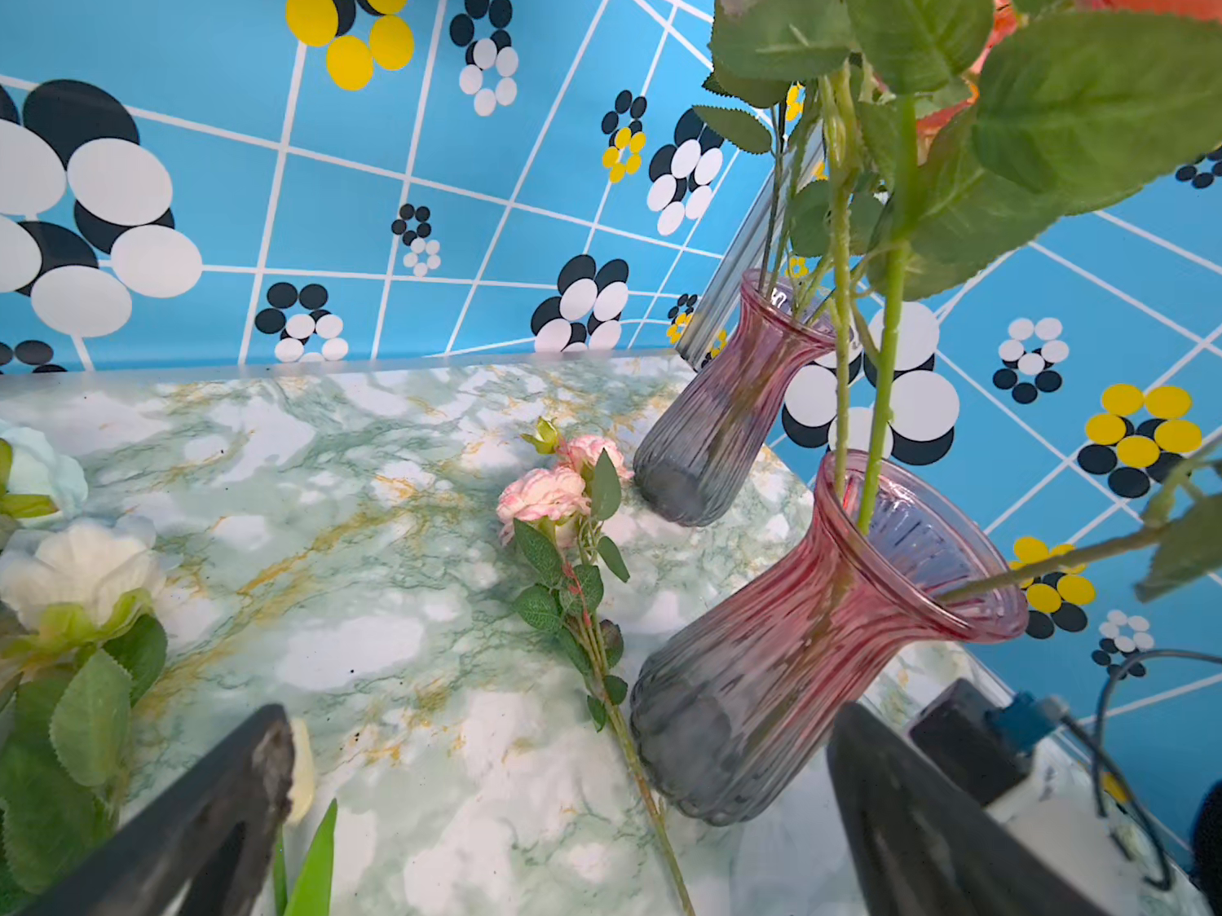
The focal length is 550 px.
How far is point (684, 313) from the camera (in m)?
0.847
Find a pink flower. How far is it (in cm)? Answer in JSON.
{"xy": [548, 491], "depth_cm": 41.9}
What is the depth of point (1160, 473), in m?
0.504
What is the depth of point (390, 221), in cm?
50.3
